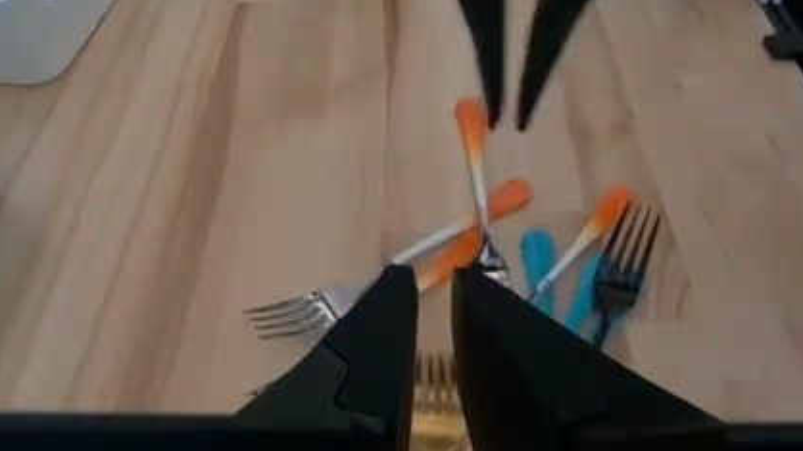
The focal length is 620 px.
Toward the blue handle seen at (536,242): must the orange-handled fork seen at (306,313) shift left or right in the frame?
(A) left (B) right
(B)
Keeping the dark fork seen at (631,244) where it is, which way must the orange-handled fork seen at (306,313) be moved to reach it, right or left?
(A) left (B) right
(B)
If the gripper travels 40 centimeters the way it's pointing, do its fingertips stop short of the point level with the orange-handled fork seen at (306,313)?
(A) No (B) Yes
(A)
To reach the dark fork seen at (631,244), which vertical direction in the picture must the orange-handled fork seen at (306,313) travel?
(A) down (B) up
(B)
